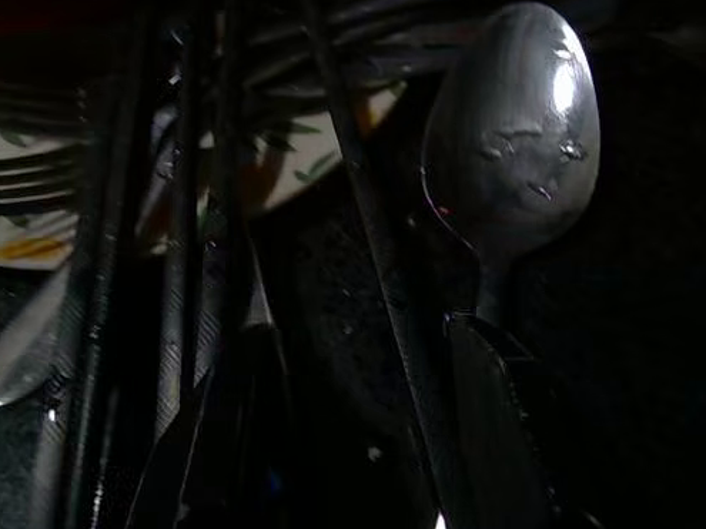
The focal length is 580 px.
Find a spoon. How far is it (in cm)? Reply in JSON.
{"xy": [511, 139], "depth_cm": 13.6}
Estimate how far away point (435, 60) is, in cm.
15.3
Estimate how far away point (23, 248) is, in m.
0.140
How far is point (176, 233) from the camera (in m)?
0.129
